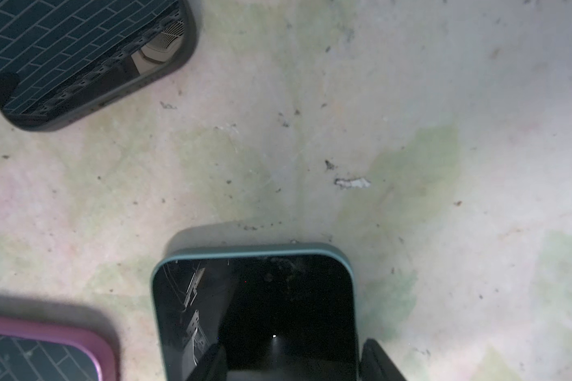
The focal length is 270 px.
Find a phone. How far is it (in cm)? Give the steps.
Pixel: (265, 302)
Edges: (160, 345), (356, 334)
Size in the image = √((356 - 160)² + (345 - 334)²) = 196 px
Real size ≈ 7.0 cm
Distance from the camera = focal length · real size / size in the image = 270 · 7.0 / 196 = 9.6 cm
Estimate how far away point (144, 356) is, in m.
0.109
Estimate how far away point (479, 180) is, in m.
0.090
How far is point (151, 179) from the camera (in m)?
0.098
